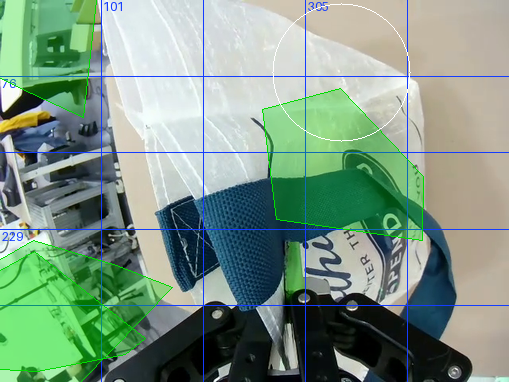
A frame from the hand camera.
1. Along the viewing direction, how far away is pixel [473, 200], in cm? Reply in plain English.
About 28 centimeters from the camera.
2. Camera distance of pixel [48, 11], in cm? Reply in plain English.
227 centimeters from the camera.
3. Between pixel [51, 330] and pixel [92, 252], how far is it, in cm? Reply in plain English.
About 84 centimeters, straight-line.
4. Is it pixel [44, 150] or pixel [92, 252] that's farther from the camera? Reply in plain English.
I think pixel [44, 150].
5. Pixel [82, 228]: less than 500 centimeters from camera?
yes
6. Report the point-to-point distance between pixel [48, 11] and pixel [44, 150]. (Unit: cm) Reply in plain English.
Around 177 centimeters, point to point.
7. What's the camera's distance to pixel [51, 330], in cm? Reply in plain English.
It's roughly 185 centimeters from the lens.
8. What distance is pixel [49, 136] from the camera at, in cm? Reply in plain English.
It's about 255 centimeters away.
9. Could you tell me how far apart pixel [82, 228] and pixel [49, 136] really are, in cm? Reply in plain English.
129 centimeters
